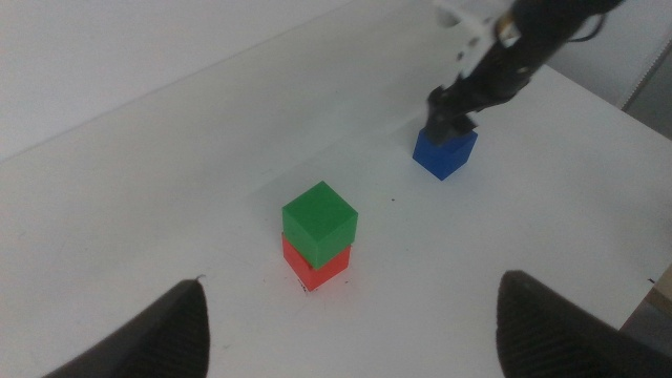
Q1. How far from the tips of my gripper is the red cube at pixel (322, 269)?
A1. 353 mm

Q2. From the fingertips, how far forward (along the gripper axis) is the green cube at pixel (319, 216)?
A2. 285 mm

Q3. Say whether the arm needs to shift left or right to align with the green cube at pixel (319, 216).
A3. left

